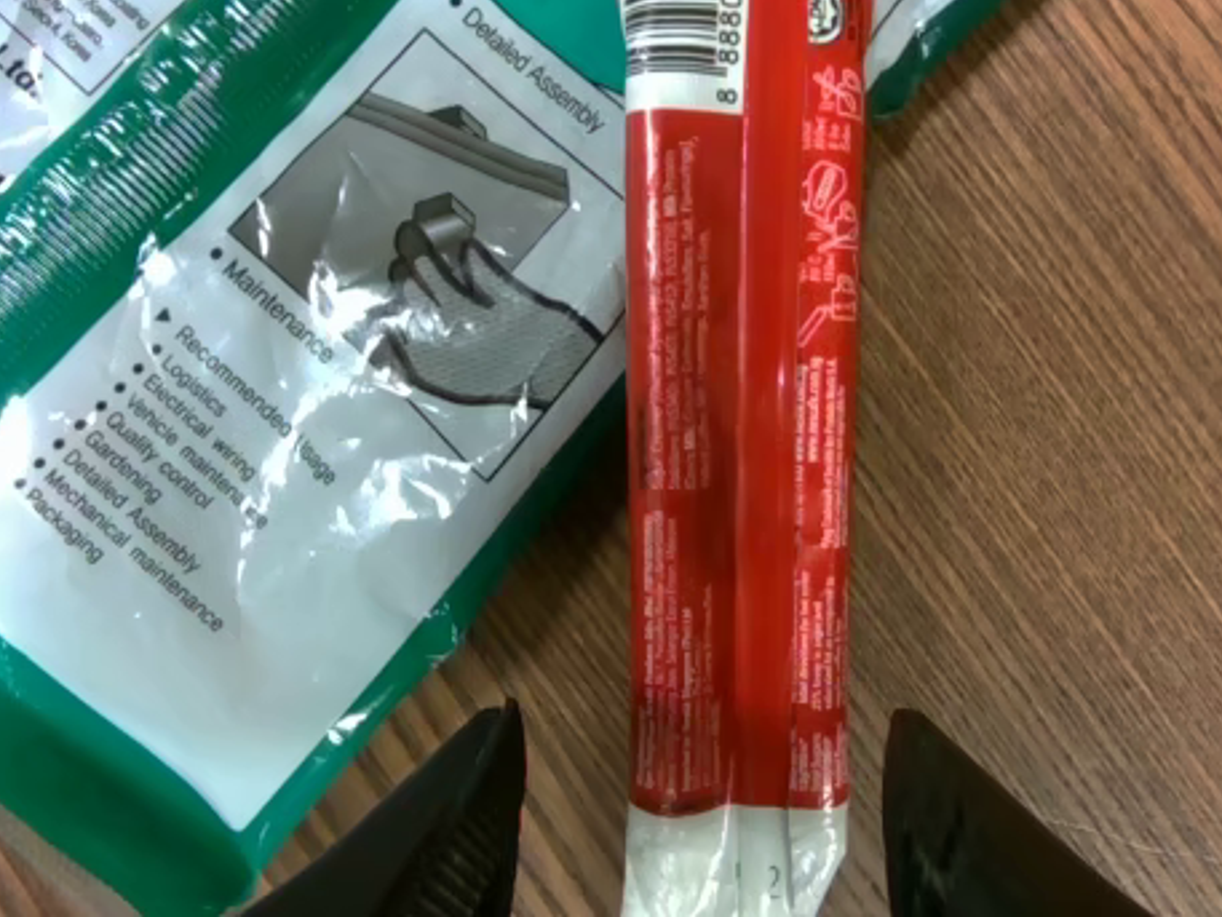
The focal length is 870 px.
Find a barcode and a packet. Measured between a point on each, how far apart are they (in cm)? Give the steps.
Barcode: at (677, 57), depth: about 9.5 cm
Packet: at (239, 372), depth: about 11.3 cm
Difference across the image: about 6.7 cm
Depth difference = 11.3 - 9.5 = 1.8 cm
Straight-line distance = sqrt(difference across the image^2 + depth difference^2) = sqrt(6.7^2 + 1.8^2) = 6.9 cm
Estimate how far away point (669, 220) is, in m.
0.096
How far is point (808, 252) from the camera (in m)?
0.097
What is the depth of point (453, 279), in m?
0.111
